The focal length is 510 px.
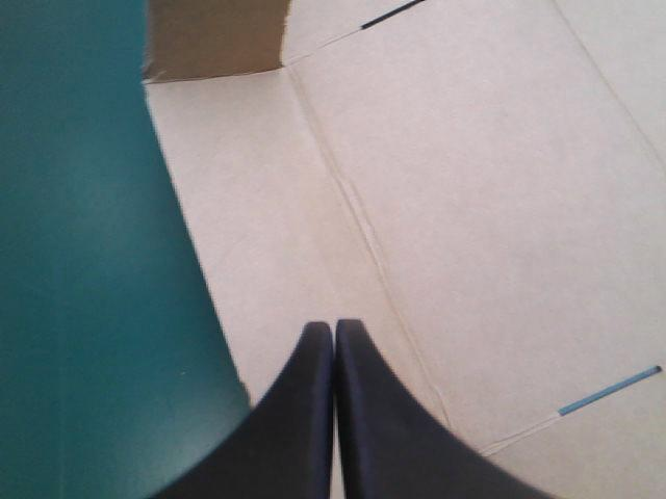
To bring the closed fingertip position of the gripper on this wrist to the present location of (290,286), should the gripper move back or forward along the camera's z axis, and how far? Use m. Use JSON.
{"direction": "forward", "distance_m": 0.191}

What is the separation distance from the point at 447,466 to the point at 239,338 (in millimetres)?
232

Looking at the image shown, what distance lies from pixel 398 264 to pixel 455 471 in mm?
260

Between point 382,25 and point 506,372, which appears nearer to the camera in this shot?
point 506,372

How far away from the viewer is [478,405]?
29.5 centimetres

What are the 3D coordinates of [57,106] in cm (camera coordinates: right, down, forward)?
(-20.6, -8.9, 39.5)

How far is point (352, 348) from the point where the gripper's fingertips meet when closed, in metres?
0.02

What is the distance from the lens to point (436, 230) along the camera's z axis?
0.32m

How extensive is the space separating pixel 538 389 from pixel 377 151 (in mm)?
173

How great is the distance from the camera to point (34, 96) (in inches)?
15.82

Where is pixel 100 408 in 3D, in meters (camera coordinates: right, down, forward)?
(-0.145, 0.117, 0.330)

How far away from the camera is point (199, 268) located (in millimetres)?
342

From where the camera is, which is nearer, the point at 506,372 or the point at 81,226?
the point at 506,372

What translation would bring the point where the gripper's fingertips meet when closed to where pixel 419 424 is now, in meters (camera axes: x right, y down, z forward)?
(0.012, -0.002, -0.045)

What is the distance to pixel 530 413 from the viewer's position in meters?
0.29

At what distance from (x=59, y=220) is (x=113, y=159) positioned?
57 millimetres

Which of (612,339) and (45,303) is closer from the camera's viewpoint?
(612,339)

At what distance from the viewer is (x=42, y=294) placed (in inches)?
14.05

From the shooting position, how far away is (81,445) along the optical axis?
1.070 feet

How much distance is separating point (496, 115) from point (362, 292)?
144 mm

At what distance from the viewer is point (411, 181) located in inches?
13.11

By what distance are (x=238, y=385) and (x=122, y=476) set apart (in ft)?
0.29

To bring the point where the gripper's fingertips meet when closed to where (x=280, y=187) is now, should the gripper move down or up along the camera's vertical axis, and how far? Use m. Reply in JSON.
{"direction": "up", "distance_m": 0.055}

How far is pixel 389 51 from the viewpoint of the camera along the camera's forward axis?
35.8 cm

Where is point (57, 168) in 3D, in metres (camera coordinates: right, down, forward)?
(-0.199, -0.040, 0.381)
